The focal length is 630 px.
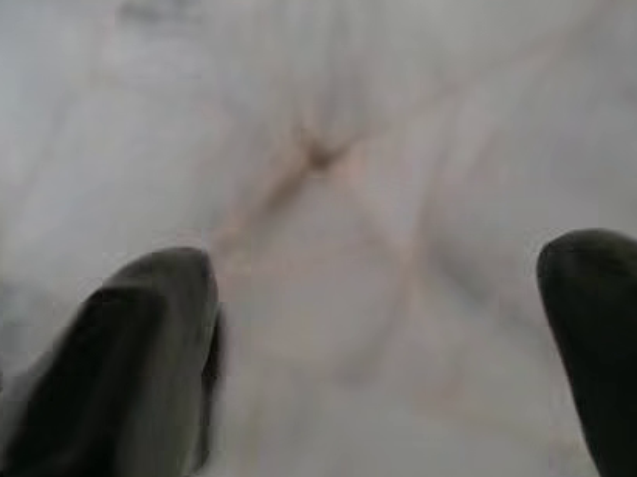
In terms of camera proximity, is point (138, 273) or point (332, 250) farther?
point (332, 250)

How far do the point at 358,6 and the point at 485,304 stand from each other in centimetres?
32.5

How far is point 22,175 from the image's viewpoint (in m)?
0.61

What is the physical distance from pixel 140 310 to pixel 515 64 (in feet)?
2.06

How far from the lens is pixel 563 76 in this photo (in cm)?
63.5

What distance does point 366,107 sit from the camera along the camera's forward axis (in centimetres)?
63.1

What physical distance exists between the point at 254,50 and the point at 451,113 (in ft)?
0.68

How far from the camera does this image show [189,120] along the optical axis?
619mm

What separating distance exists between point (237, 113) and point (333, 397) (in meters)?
0.30

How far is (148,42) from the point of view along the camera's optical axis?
24.06 inches

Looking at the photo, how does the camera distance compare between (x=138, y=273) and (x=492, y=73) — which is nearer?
(x=138, y=273)

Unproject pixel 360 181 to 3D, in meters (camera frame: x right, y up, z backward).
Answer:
(0.042, 0.058, -0.641)

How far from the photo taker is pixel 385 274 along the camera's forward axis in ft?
2.08

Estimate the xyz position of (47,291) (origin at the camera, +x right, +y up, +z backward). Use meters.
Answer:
(-0.276, -0.054, -0.622)

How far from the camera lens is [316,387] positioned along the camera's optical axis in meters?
0.63

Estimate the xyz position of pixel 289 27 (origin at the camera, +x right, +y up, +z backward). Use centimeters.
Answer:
(-3.0, 21.0, -61.7)

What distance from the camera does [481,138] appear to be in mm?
633

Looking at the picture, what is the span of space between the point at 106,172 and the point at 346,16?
286 mm

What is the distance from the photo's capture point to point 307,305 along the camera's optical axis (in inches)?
25.14

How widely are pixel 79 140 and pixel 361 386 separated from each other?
0.38 meters

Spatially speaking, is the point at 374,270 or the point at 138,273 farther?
the point at 374,270
